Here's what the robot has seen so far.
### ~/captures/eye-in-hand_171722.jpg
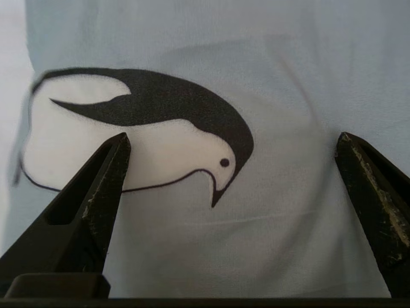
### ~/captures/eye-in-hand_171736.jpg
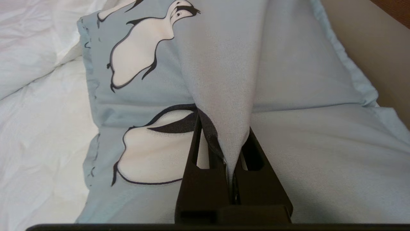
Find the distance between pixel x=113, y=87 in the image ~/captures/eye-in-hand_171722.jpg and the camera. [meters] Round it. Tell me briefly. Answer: 0.20 metres, roughly.
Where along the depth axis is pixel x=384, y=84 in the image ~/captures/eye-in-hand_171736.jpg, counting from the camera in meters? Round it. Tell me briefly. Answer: Looks like 0.45 metres.
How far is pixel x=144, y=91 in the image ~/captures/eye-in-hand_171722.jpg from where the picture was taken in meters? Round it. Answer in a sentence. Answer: Its depth is about 0.20 metres.
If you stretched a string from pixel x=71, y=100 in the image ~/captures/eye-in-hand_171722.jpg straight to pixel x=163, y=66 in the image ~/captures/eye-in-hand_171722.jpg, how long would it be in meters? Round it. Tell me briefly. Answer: Around 0.07 metres, point to point.
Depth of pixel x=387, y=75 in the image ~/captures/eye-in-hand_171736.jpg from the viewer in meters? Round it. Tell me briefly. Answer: Roughly 0.43 metres.
